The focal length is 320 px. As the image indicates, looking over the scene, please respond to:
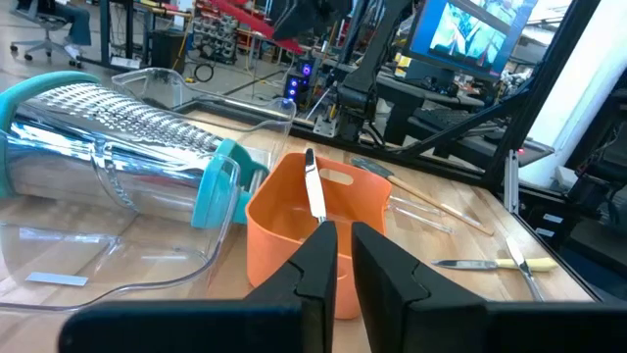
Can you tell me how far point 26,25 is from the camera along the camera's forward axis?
9.426ft

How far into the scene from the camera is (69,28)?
120.52 inches

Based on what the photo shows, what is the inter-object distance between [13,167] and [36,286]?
0.411 feet

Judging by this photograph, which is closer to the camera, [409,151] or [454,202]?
[454,202]

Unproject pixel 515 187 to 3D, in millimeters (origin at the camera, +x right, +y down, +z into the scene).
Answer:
(422, 18, 666)

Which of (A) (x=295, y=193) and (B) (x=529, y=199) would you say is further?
(B) (x=529, y=199)

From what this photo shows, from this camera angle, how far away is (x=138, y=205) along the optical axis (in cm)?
31.9

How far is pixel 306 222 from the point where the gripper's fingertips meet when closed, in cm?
30.3

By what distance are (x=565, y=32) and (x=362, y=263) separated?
0.752 meters

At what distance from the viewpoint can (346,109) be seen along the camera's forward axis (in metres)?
0.717

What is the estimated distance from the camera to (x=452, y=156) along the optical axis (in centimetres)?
84.1

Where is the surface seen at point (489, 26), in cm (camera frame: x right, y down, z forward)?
(60.9, -53.6, 110.4)

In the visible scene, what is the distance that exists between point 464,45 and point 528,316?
1262mm

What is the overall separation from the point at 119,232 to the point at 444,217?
48.3cm

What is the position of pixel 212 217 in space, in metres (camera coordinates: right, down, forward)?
(-0.103, 0.037, 0.313)

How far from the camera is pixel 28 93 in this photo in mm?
295

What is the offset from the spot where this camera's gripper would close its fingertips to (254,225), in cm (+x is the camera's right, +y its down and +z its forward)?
(-6.2, 1.9, 15.6)

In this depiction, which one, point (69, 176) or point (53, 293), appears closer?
point (53, 293)

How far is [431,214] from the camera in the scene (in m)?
0.550

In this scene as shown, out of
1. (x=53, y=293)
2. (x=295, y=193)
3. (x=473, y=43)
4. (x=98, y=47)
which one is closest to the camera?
(x=53, y=293)

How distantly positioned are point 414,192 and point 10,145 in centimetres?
56.2

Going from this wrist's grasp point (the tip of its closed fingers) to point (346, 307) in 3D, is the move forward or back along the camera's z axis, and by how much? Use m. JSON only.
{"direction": "forward", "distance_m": 0.166}

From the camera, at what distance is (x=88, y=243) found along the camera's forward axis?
299mm

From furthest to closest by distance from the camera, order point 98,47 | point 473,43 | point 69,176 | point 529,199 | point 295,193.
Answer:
1. point 98,47
2. point 473,43
3. point 529,199
4. point 295,193
5. point 69,176

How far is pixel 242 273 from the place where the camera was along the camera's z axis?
1.027 ft

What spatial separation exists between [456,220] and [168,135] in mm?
476

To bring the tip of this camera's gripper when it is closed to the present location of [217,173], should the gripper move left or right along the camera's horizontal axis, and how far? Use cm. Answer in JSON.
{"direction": "left", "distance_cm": 10.6}
